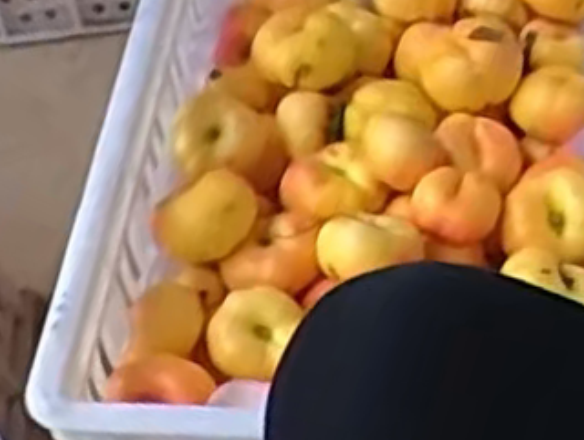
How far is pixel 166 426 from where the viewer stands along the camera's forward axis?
609mm

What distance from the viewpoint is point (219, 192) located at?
2.413 feet

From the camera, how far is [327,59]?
856 mm

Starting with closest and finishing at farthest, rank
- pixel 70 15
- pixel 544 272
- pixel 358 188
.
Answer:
pixel 544 272
pixel 358 188
pixel 70 15

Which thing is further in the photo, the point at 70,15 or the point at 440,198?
the point at 70,15

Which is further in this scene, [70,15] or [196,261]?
[70,15]

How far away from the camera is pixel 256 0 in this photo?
899mm

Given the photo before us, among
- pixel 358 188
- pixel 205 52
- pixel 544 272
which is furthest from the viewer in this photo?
pixel 205 52

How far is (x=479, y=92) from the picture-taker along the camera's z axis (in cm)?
83.0

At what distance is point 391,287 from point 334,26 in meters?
0.413

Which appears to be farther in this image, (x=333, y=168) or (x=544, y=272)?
(x=333, y=168)

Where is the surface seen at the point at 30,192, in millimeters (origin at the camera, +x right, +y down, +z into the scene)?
(-247, -26, 1140)

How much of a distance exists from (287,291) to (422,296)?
26.8 cm

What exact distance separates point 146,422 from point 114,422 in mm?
17

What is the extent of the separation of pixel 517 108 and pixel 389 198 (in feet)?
0.410

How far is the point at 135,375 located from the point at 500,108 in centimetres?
33.3

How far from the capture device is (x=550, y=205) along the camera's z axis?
2.462 feet

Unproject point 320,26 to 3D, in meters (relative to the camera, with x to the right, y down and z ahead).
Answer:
(0.021, -0.140, 0.845)

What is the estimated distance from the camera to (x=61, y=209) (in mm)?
1145

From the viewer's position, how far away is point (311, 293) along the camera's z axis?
745mm

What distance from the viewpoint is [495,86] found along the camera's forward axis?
82.7 centimetres

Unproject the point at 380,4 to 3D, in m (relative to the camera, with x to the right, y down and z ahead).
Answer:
(0.069, -0.169, 0.910)

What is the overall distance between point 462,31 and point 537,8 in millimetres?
79
